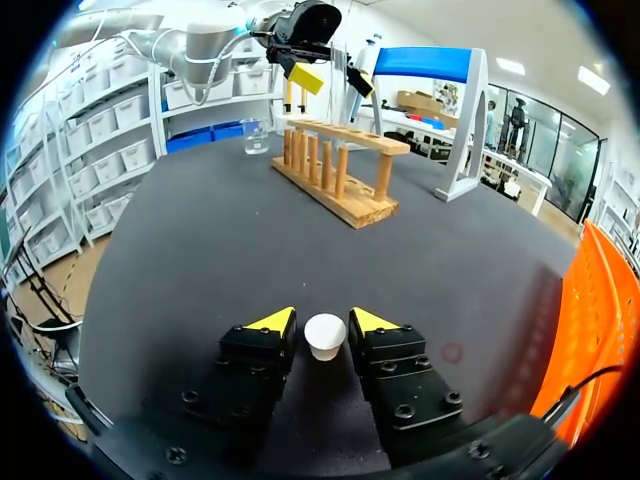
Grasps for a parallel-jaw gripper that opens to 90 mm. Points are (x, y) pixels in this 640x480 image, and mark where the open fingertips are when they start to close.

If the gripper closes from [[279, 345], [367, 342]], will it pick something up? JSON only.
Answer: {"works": true}

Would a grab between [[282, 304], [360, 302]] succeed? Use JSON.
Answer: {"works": false, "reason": "misses"}

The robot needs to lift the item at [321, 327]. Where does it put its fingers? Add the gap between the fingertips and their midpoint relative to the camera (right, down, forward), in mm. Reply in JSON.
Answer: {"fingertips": [[287, 342], [361, 347]], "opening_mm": 43, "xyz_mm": [0, 65, 110]}

